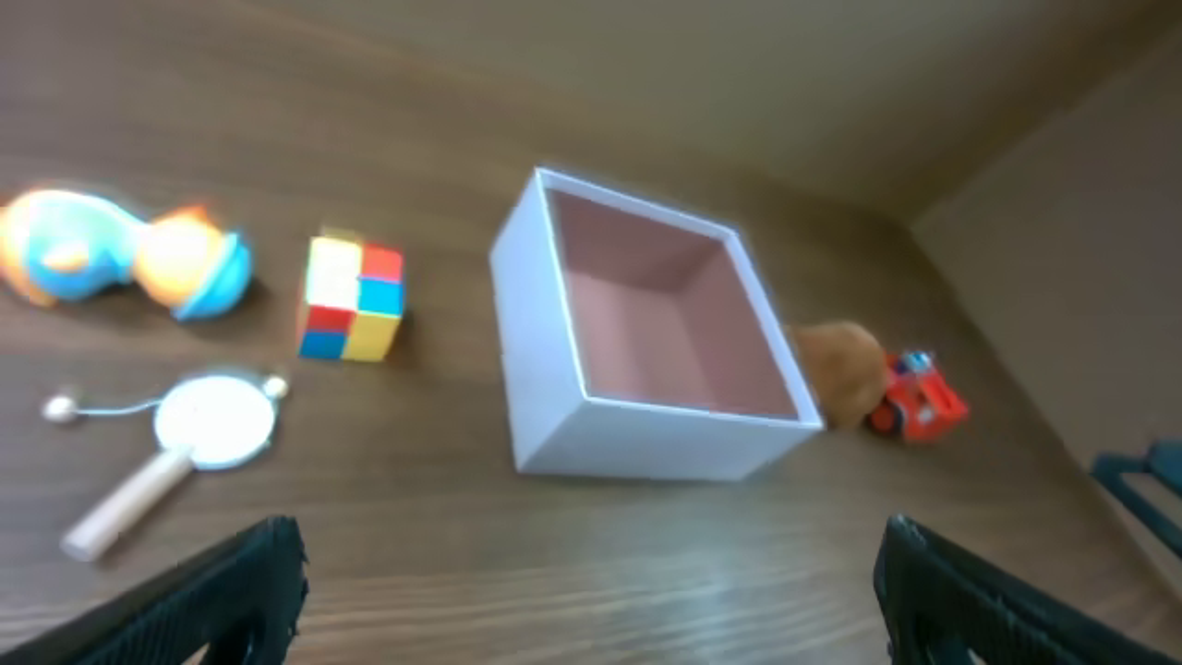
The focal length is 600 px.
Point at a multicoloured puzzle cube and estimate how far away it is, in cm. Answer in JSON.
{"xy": [351, 316], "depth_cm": 33.0}
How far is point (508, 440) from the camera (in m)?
0.382
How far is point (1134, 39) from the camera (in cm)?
80.9
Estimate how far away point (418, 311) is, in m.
0.408
